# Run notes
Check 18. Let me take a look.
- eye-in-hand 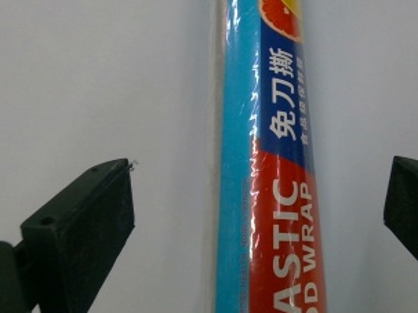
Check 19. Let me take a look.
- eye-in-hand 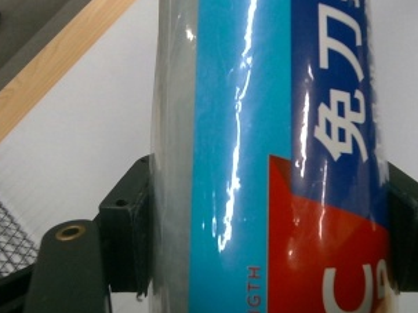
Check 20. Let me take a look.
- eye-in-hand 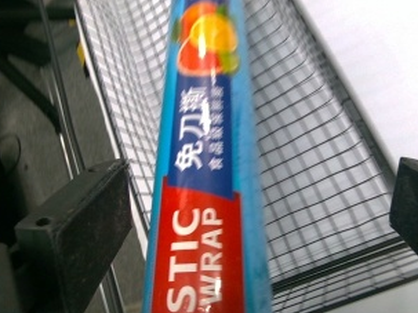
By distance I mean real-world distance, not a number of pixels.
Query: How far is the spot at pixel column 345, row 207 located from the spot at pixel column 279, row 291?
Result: about 7.9 centimetres
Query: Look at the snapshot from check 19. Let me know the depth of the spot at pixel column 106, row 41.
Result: about 36.9 centimetres
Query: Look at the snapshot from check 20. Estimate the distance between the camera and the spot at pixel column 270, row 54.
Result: about 25.2 centimetres
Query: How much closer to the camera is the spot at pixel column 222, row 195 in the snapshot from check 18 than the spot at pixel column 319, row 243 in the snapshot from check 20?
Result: 8.0 centimetres
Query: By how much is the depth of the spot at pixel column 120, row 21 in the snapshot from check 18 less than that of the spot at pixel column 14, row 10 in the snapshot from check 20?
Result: 86.8 centimetres
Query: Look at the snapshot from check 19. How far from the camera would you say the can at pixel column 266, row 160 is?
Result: about 5.9 centimetres
